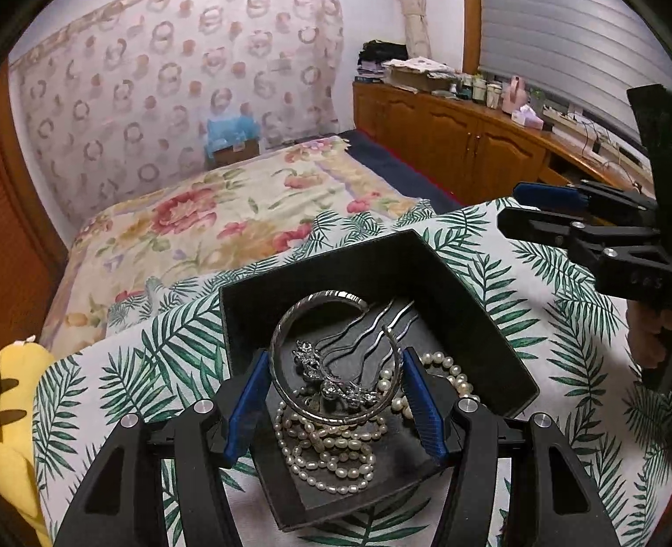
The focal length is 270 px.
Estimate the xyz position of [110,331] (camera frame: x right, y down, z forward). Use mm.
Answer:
(-553, 135, 477)

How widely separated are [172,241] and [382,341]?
0.798 meters

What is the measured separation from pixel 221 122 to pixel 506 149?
1713mm

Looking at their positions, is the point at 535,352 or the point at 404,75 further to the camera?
the point at 404,75

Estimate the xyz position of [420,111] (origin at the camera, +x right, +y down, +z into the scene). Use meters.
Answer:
(0.502, -0.977, 1.354)

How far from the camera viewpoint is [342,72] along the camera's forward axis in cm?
165.1

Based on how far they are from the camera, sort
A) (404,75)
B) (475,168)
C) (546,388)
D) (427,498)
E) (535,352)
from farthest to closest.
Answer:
(404,75) → (475,168) → (535,352) → (546,388) → (427,498)

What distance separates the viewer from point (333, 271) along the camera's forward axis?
0.541 feet

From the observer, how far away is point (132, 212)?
87.8cm

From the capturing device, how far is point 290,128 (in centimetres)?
175.5

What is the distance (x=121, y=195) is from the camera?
1.388 meters

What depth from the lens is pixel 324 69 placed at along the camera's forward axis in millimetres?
1549

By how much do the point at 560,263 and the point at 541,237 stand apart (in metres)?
0.169

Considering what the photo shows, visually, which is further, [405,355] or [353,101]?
[353,101]

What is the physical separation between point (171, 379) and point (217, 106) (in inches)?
74.04

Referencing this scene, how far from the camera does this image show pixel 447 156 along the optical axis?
133.4cm

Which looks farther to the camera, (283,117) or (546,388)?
(283,117)

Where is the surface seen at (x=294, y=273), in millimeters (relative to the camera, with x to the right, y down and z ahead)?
(-24, 0, 154)

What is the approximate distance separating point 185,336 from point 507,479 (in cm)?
25.0

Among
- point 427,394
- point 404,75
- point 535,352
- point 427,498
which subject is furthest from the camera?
point 404,75

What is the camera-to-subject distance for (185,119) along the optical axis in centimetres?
136.4

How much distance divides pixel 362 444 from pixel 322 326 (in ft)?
0.278

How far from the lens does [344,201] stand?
0.829 m
